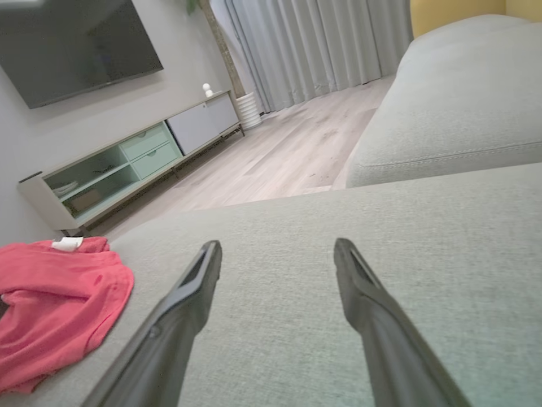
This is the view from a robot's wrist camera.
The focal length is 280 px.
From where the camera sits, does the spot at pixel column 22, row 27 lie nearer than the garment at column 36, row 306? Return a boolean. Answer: false
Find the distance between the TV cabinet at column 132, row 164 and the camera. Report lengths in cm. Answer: ~201.2 cm
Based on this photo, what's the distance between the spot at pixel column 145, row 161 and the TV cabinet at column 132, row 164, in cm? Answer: ~11.3 cm
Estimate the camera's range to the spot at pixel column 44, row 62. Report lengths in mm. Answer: ~1844 mm
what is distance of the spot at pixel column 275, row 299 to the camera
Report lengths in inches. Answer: ~7.9 in
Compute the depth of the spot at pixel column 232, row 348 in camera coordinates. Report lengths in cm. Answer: ~17.8 cm
